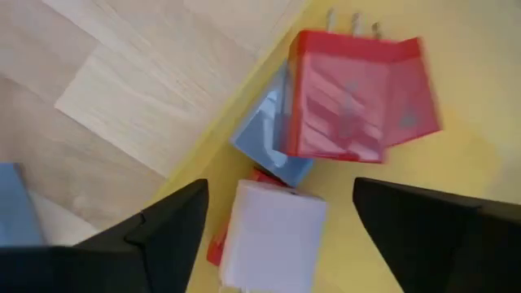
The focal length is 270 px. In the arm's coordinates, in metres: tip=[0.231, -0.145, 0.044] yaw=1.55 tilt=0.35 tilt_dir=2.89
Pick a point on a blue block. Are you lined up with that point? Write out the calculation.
Blue block: at (264, 139)
Where the gripper would land: (280, 186)
Offset right in the image ≈ -0.005 m
Offset up in the image ≈ 0.021 m
Image right, in the arm's axes = (cos(yaw), sin(yaw)) = (cos(1.55), sin(1.55)) = (0.021, 1.000)
Image up, in the arm's axes = (-sin(yaw), cos(yaw)) = (-1.000, 0.021)
Move = offset right × image right + offset up × image up = -0.005 × (0.021, 1.000) + 0.021 × (-1.000, 0.021) = (-0.021, -0.005) m
New position = tip + move = (0.231, -0.145) + (-0.021, -0.005) = (0.210, -0.150) m
Distance to move = √((-0.021)² + (-0.005)²) = 0.022 m
Lined up (within 0.02 m)? 0.022 ≥ 0.02, so no
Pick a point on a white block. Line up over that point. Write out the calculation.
White block: at (273, 236)
Where the gripper would land: (280, 186)
Offset right in the image ≈ -0.004 m
Offset up in the image ≈ -0.021 m
Image right, in the arm's axes = (cos(yaw), sin(yaw)) = (cos(1.55), sin(1.55)) = (0.021, 1.000)
Image up, in the arm's axes = (-sin(yaw), cos(yaw)) = (-1.000, 0.021)
Move = offset right × image right + offset up × image up = -0.004 × (0.021, 1.000) + (-0.021) × (-1.000, 0.021) = (0.021, -0.004) m
New position = tip + move = (0.231, -0.145) + (0.021, -0.004) = (0.252, -0.149) m
Distance to move = √(0.021² + (-0.004)²) = 0.021 m
Lined up before the move (within 0.02 m)? 0.021 ≥ 0.02, so no
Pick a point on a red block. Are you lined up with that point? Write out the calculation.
Red block: at (354, 97)
Where the gripper would land: (280, 186)
Offset right in the image ≈ 0.031 m
Offset up in the image ≈ 0.039 m
Image right, in the arm's axes = (cos(yaw), sin(yaw)) = (cos(1.55), sin(1.55)) = (0.021, 1.000)
Image up, in the arm's axes = (-sin(yaw), cos(yaw)) = (-1.000, 0.021)
Move = offset right × image right + offset up × image up = 0.031 × (0.021, 1.000) + 0.039 × (-1.000, 0.021) = (-0.038, 0.032) m
New position = tip + move = (0.231, -0.145) + (-0.038, 0.032) = (0.193, -0.113) m
Distance to move = √((-0.038)² + 0.032²) = 0.050 m
Lined up (within 0.02 m)? 0.050 ≥ 0.02, so no
